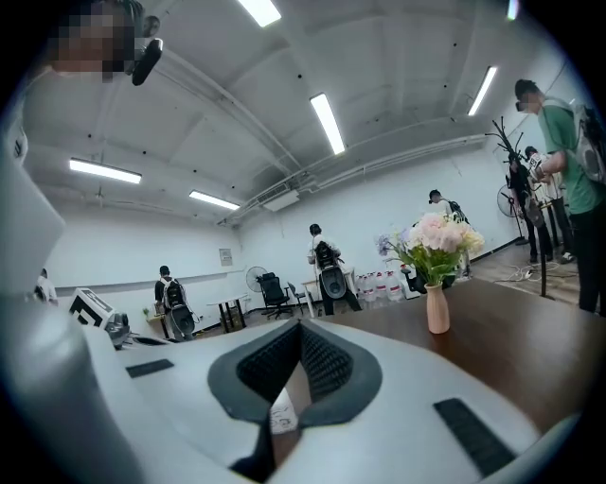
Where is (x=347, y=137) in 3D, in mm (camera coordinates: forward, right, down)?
(2724, 1006, -2541)

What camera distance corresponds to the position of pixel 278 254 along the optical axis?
396.4 cm

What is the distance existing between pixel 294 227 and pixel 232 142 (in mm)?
2430

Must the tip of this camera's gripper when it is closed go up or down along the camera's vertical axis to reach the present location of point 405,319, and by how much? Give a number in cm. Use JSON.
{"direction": "down", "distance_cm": 18.0}

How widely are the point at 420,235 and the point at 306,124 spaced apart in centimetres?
305.0

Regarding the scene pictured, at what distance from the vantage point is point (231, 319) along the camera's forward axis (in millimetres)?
2995

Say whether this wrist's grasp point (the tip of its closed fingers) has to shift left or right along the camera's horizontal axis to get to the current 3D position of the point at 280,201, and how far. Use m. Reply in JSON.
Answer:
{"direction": "left", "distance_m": 0.557}

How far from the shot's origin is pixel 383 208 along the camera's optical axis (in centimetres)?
288.3

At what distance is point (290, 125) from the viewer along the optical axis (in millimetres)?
2157

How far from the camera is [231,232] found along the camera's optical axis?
440.1cm

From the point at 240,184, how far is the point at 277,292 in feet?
9.05

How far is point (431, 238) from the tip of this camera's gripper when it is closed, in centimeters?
28.9

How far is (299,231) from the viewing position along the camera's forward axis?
3742 millimetres

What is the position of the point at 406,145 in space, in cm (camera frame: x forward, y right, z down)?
(254.8, 248.7, -248.3)

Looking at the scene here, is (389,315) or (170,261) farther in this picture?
(170,261)

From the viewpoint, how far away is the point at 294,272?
3752mm

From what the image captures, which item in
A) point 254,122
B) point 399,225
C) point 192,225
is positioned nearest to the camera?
point 254,122

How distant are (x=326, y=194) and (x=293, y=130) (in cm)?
167.4

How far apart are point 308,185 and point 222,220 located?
2.54m

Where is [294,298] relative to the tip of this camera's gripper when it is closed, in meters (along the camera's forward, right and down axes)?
(3.546, -0.207, 1.270)

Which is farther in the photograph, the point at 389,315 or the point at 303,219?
the point at 303,219

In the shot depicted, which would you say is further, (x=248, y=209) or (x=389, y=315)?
(x=248, y=209)

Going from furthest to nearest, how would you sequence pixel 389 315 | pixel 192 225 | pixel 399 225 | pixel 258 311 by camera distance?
pixel 258 311 > pixel 192 225 > pixel 399 225 > pixel 389 315

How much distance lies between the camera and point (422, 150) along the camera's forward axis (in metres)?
2.19

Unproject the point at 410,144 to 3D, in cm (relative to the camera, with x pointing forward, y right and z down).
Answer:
(250.7, 258.1, -250.9)

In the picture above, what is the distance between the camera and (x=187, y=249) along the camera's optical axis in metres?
3.01

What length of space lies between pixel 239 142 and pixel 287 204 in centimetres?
191.6
